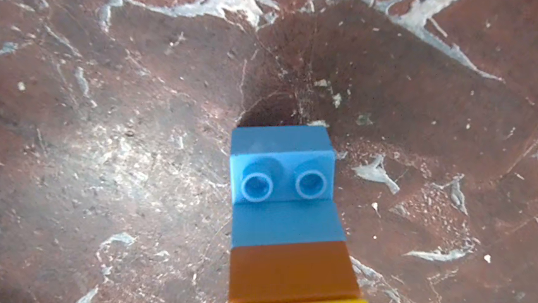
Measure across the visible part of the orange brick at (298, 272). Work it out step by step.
True size: about 2.9 cm
Edge pixels: (229, 277), (352, 269)
Size in the image = sqrt((352 - 229)^2 + (277 - 269)^2) = 123 px
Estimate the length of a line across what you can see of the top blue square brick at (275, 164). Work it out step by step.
True size: about 3.1 cm
Edge pixels: (230, 166), (333, 163)
Size in the image = sqrt((333 - 230)^2 + (166 - 163)^2) = 103 px
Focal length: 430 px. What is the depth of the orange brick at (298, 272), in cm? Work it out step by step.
Depth = focal length * true size / size in the image = 430 * 2.9 / 123 = 10.1 cm
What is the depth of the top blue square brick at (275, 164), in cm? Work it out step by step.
Depth = focal length * true size / size in the image = 430 * 3.1 / 103 = 12.9 cm
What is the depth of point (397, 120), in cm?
19.2
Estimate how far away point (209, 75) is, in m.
0.17
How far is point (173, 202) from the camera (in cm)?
19.6
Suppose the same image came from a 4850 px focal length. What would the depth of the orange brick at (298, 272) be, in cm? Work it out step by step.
Depth = focal length * true size / size in the image = 4850 * 2.9 / 123 = 114.3 cm
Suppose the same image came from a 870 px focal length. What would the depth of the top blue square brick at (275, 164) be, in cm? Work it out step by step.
Depth = focal length * true size / size in the image = 870 * 3.1 / 103 = 26.2 cm
